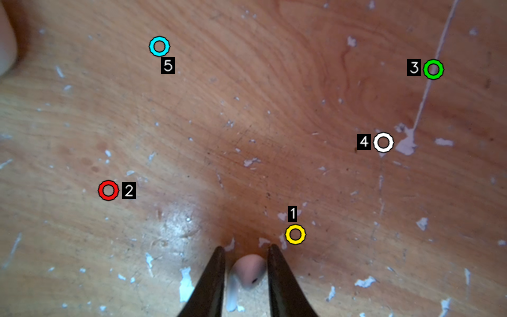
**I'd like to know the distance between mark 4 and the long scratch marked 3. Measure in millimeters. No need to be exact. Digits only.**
43

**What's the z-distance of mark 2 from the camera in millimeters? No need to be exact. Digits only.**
93

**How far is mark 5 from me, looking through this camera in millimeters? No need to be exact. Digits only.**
86

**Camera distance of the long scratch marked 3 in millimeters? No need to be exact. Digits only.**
92

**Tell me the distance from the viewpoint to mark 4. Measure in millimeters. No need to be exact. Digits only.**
95

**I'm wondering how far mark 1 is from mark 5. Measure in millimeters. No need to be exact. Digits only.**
114

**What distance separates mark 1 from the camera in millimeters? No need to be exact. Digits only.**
98

